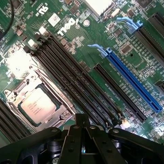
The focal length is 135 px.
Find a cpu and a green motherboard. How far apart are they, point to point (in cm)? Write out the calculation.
Cpu: pixel (37, 104), depth ~ 18.6 cm
Green motherboard: pixel (73, 44), depth ~ 17.1 cm
Difference in the image plane ~ 9.3 cm
Depth difference = 18.6 - 17.1 = 1.5 cm
Straight-line distance = sqrt(difference in the image plane**2 + depth difference**2) = sqrt(9.3**2 + 1.5**2) = 9.4 cm
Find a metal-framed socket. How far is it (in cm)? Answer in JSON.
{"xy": [15, 97], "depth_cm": 19.4}
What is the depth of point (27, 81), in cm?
18.7
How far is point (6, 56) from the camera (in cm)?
19.2
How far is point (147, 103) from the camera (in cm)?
16.6
